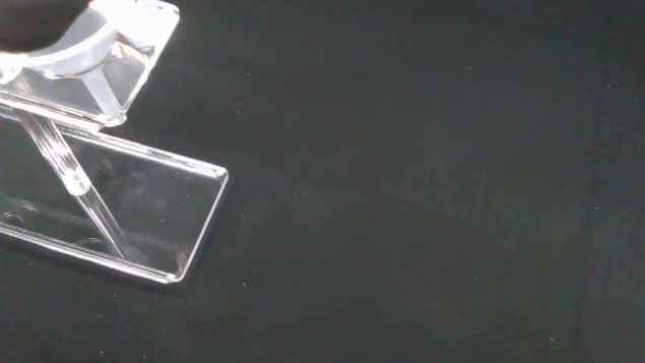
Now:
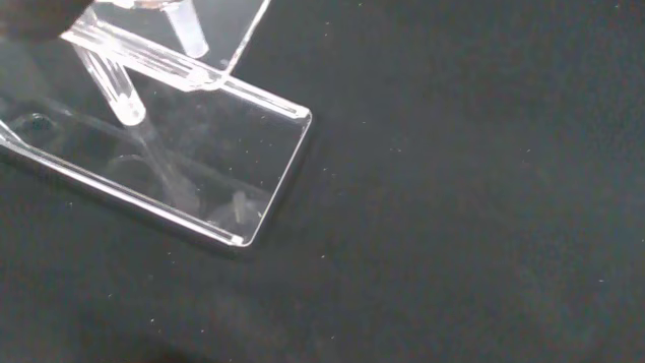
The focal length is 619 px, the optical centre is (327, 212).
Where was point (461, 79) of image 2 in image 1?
[349, 133]
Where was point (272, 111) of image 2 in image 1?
[195, 173]
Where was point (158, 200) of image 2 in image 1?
[102, 252]
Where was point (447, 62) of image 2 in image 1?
[336, 122]
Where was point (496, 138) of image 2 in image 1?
[380, 176]
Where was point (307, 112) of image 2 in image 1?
[224, 170]
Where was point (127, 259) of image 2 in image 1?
[79, 304]
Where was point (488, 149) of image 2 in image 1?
[374, 185]
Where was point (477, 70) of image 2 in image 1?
[361, 125]
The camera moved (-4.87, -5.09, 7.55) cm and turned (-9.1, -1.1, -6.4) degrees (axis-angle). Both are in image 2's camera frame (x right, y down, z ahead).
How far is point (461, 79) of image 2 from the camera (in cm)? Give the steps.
Same point in image 1: (349, 133)
Lens distortion: small
Corrected for the turn = (349, 133) rotated by (9.1, 1.1, 6.4) degrees = (376, 34)
Disparity in x = 376 - 461 = -85 px
Pixels from centre = 376 - 327 = 49 px
Depth = (focal length * move right - pixels from centre * move ahead) / disparity = (619 * (-4.87) - 49 * 7.55) / (-85) = (-3014.53 - 369.95) / (-85) = -3384.48 / (-85) = 39.8 cm
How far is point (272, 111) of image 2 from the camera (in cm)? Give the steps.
Same point in image 1: (195, 173)
Lens distortion: small
Corrected for the turn = (195, 173) rotated by (9.1, 1.1, 6.4) degrees = (215, 59)
Disparity in x = 215 - 272 = -57 px
Pixels from centre = 215 - 327 = -112 px
Depth = (focal length * move right - pixels from centre * move ahead) / disparity = (619 * (-4.87) - (-112) * 7.55) / (-57) = (-3014.53 - (-845.6)) / (-57) = -2168.93 / (-57) = 38.1 cm
